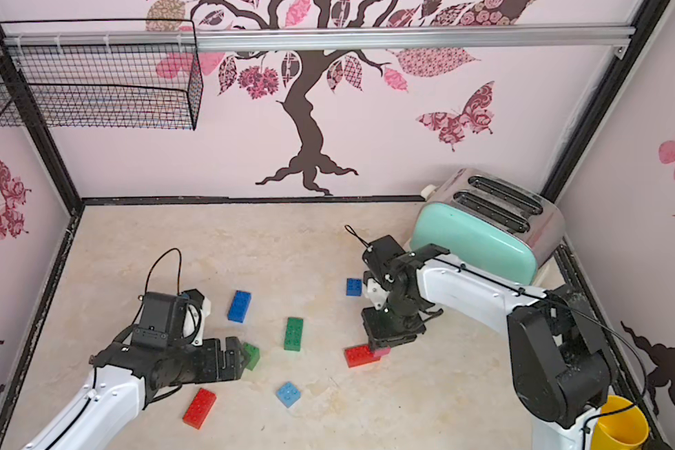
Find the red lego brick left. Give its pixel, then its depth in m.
(196, 413), 0.883 m
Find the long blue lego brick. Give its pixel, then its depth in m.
(239, 311), 1.014 m
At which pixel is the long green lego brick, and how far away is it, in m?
(293, 326), 1.000 m
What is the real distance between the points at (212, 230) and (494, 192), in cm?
62.2
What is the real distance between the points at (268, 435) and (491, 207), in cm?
60.0
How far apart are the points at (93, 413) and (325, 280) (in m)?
0.640
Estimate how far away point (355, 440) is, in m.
0.872
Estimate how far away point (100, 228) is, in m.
1.234
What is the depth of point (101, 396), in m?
0.543
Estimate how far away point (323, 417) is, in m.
0.897
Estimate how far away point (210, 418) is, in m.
0.898
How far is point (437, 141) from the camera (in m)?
1.176
